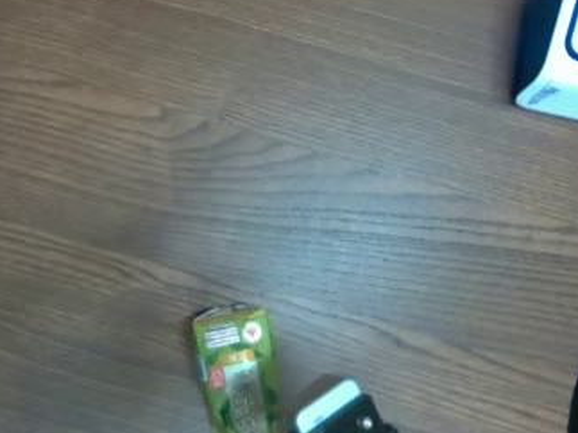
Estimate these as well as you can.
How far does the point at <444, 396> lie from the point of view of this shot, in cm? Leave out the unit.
47.7

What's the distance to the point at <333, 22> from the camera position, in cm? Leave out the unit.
49.6

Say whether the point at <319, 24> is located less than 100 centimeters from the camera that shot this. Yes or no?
yes

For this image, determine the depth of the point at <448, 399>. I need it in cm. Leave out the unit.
47.7

